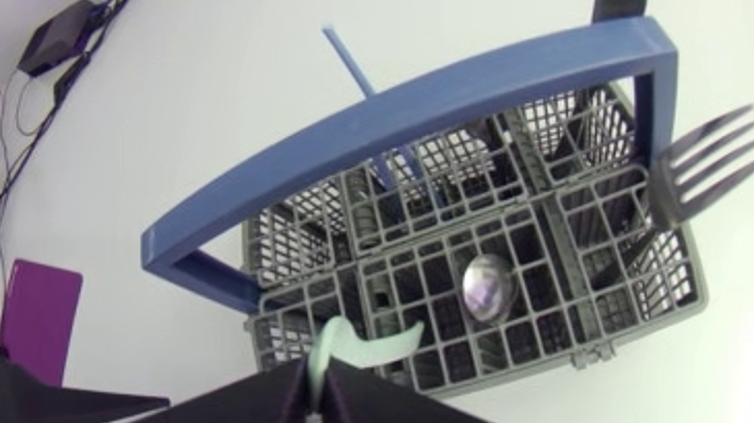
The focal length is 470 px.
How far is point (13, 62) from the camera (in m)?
1.154
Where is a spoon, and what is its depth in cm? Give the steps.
Position in the image: (484, 285)
Edge pixels: (487, 254), (487, 327)
Size in pixels = 327 − 254 = 73 px
Physical size ≈ 2.9 cm
Distance from the camera = focal length × physical size ÷ size in pixels = 470 × 2.9 ÷ 73 = 18.7 cm
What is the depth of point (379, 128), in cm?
12.9
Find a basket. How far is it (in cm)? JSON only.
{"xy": [587, 341], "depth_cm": 17.0}
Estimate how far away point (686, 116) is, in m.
0.264
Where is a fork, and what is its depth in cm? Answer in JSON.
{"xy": [705, 155], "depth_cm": 10.6}
